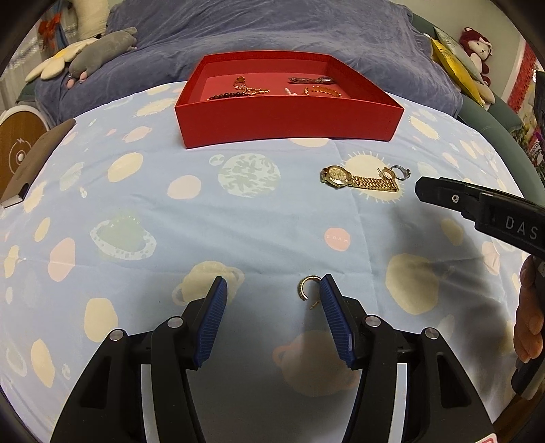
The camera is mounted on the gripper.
Tell me how far into the scene the spot at pixel <388, 176> sits, measured from the camera. Answer in a sentence.
From the viewpoint of this photo, the spot at pixel <388, 176> is 0.187 m away.
is the spot at pixel <427, 255> more distant from the lens than the spot at pixel <266, 375>
Write 1 for yes and 0 for no.
1
Distance of the spot at pixel <239, 232> from camera < 0.28 m? Write 1 for yes and 0 for no.
1
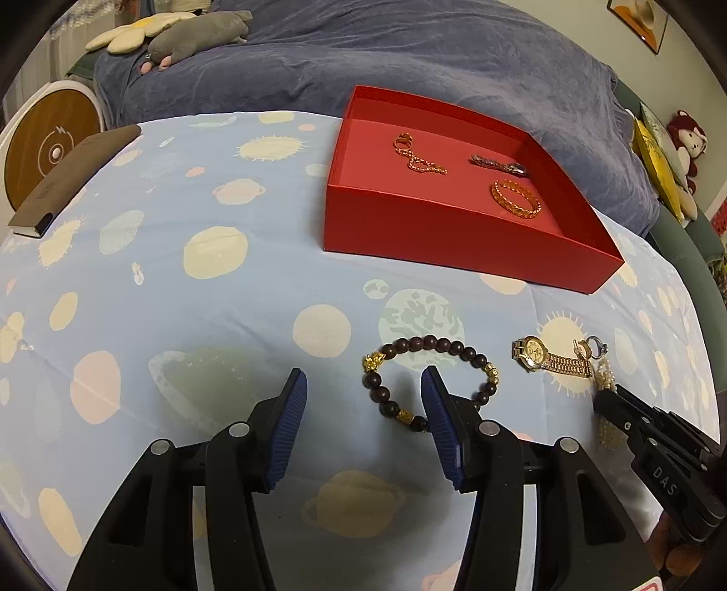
Tell me how far into the scene the spot at pixel <480, 145> sits, measured from the camera. Answer in a sentence.
From the viewpoint of this photo, the spot at pixel <480, 145> is 0.313 m away.
is the spot at pixel <181, 136> more distant from the lens than the spot at pixel <519, 131>
Write 1 for yes and 0 for no.
0
Distance of the spot at pixel <196, 212> from camera < 0.1 m? Write 1 for yes and 0 for no.
0
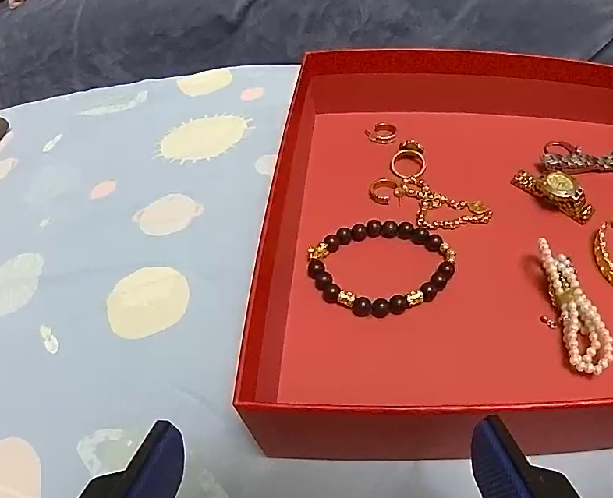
Tell me how far into the scene the spot at pixel <26, 360> sits, measured from the camera. Answer in a sentence.
From the viewpoint of this photo, the spot at pixel <26, 360> is 0.218 m away.
is the spot at pixel <508, 457> more distant from the lens than the spot at pixel <365, 44>
Write 1 for yes and 0 for no.
0
Distance of the spot at pixel <413, 436> from camera < 0.3 m? Write 1 for yes and 0 for no.
1
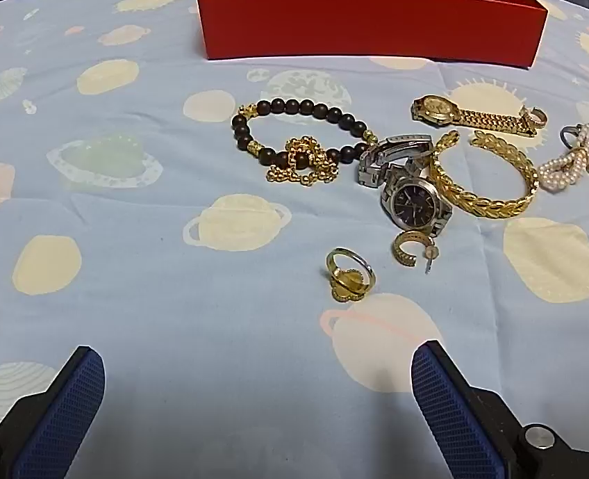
Tell me how far into the scene the spot at pixel <539, 252> sits, measured from the camera. Answer in a sentence.
From the viewpoint of this photo, the spot at pixel <539, 252> is 0.176 m away.
is the spot at pixel <121, 183> more distant from the lens than the spot at pixel <399, 270>
Write 1 for yes and 0 for no.
1
Distance of the spot at pixel <427, 191> from camera < 0.24 m? Write 1 for yes and 0 for no.
1
